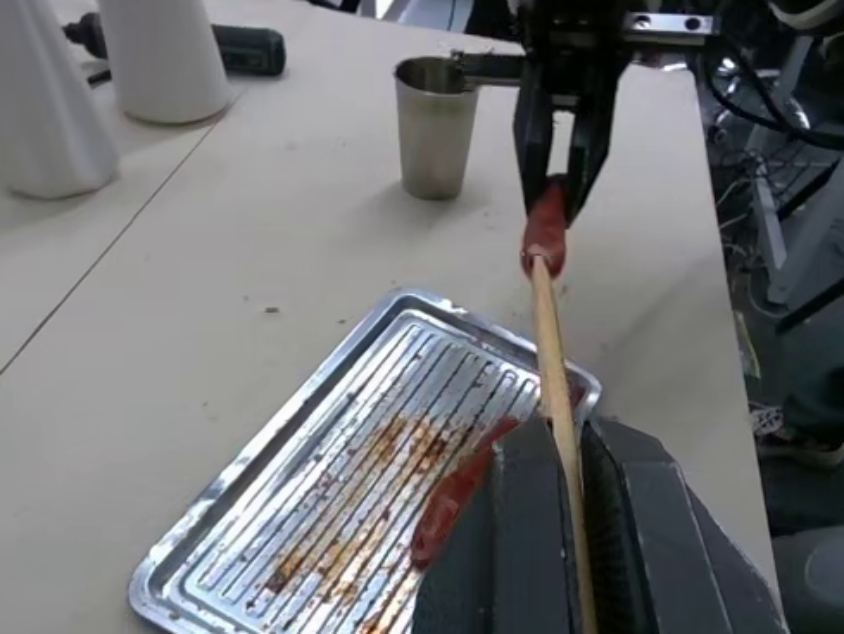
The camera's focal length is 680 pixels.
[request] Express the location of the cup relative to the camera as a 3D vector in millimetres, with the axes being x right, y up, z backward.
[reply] -47, 191, -436
